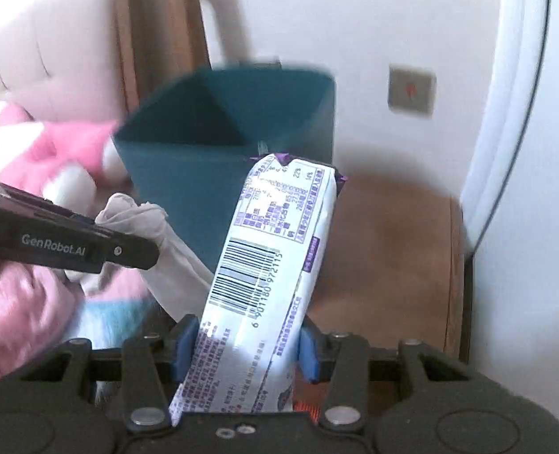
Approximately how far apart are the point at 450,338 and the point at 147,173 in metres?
0.434

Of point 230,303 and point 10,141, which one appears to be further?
point 10,141

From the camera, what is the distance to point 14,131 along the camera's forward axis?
1.808 ft

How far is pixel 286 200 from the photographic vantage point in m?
0.118

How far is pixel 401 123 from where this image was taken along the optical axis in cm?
55.1

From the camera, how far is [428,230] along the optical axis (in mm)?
543

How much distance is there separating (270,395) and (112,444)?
68 millimetres

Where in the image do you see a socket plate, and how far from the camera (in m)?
(411, 91), 0.499 m

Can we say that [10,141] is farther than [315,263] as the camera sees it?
Yes

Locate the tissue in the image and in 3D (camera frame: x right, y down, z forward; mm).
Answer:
(147, 226), at (-70, -1, 167)

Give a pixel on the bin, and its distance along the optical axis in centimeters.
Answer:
(210, 164), 25.5 centimeters

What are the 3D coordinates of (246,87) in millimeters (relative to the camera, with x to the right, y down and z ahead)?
(-41, -191, 421)

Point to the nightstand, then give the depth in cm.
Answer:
(387, 261), 50.5 cm

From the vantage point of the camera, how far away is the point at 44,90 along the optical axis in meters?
0.596

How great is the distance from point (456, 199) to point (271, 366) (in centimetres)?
61.7

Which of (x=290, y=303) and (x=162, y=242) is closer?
(x=290, y=303)

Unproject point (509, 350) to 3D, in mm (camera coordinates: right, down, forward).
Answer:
(335, 166, 361)

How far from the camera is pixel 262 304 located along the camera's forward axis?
0.358 ft

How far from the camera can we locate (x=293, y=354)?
0.346 ft

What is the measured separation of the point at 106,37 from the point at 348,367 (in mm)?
664

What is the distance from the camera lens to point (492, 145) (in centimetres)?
47.4
